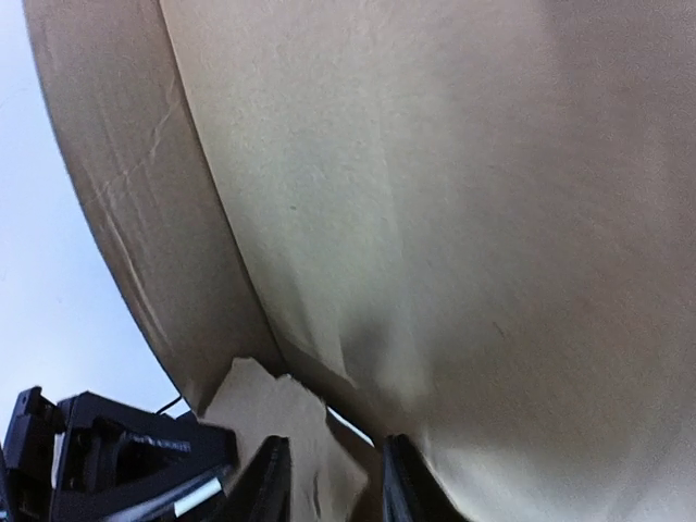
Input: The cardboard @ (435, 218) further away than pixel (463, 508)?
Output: no
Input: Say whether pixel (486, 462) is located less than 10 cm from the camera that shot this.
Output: yes
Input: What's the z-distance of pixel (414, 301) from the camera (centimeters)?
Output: 7.2 cm
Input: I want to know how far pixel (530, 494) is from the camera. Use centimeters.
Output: 6.4 cm
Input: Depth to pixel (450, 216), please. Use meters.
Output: 0.056 m
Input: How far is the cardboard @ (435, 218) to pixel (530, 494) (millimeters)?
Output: 64 mm
